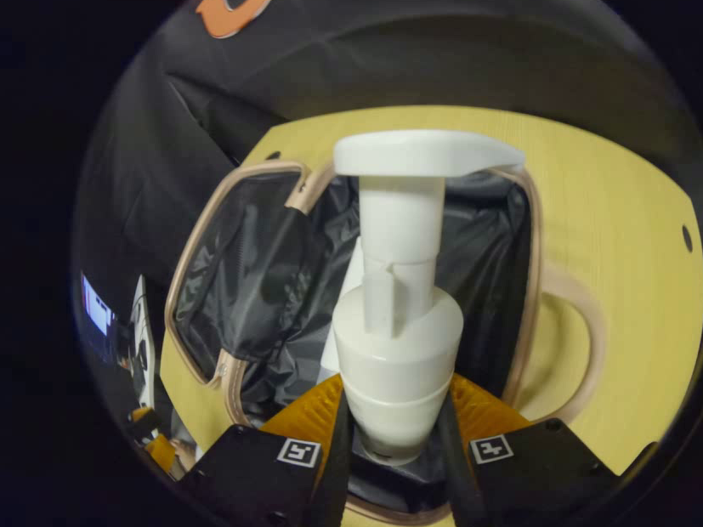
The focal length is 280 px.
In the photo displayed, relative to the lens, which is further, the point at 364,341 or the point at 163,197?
the point at 163,197

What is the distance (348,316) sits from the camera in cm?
8.9

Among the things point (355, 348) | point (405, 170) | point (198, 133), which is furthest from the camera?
point (198, 133)

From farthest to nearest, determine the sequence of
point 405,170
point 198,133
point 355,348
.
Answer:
1. point 198,133
2. point 355,348
3. point 405,170

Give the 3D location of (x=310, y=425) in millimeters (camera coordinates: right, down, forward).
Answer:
(-18, 68, 88)

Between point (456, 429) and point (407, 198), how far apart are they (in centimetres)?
9.0

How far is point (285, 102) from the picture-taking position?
0.479 metres

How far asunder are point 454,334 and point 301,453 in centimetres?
6.5

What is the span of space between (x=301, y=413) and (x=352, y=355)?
0.146ft

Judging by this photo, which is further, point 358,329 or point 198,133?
point 198,133

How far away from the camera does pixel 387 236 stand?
7.0 centimetres

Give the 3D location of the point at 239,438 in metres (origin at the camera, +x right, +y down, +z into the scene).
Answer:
(-0.041, 0.065, 0.071)

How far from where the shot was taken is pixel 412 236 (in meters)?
0.068

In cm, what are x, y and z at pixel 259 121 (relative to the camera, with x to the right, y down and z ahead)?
(-20.9, -35.0, 51.3)

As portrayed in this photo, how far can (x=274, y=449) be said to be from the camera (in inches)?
2.65

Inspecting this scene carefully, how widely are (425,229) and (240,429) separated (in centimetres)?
9.6

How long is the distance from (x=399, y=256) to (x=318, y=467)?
74mm

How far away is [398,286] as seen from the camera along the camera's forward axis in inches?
2.93

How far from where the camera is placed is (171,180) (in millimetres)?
607

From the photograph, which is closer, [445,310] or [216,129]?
[445,310]

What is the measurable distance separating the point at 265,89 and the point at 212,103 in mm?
118

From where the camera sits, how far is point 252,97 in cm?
45.0

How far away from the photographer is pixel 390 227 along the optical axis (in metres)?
0.068
